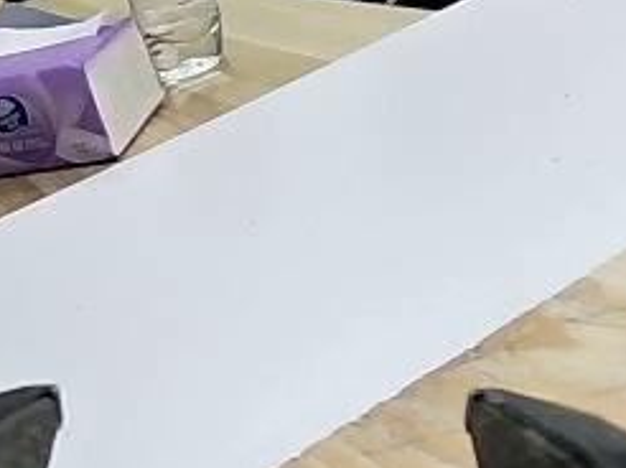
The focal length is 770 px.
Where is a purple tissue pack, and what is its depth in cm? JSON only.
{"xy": [62, 105], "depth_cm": 45.3}
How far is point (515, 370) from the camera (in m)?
0.199
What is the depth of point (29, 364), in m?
0.291
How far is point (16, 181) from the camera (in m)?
0.484
